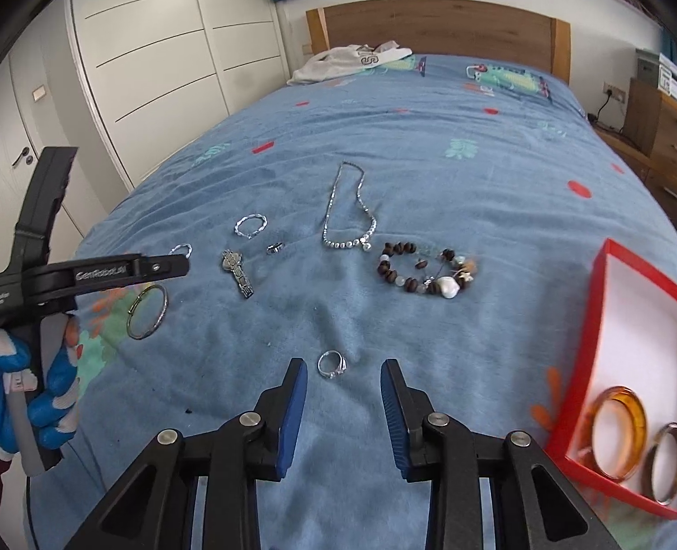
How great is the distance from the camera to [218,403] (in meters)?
0.18

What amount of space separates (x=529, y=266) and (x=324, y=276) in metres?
0.18

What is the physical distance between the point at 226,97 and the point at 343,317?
1.59 meters

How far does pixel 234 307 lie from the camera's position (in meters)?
0.23

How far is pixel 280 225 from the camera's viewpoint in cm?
29.5

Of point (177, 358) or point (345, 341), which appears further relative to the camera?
point (177, 358)

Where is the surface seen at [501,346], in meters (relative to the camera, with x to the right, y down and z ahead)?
(0.113, 0.048, 0.164)

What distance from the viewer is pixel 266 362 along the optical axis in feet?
0.63

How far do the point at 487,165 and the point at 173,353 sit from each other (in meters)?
0.45

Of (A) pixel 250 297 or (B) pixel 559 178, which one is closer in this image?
(A) pixel 250 297

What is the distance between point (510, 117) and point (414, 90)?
332 millimetres

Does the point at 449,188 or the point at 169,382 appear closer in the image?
the point at 169,382

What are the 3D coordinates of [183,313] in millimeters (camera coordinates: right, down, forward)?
(-154, 36, 243)

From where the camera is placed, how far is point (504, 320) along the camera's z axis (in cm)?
17.7

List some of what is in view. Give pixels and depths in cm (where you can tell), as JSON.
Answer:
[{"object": "beaded bracelet", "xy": [423, 271]}, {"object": "silver chain necklace", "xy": [349, 208]}, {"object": "watch", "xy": [237, 271], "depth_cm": 26.3}, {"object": "red box", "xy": [608, 303]}, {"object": "plain metal bangle", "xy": [148, 312]}, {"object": "amber bangle", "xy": [620, 441]}]

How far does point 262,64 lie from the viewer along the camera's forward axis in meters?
1.38

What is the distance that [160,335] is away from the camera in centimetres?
23.3

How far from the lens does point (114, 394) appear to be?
0.635 feet
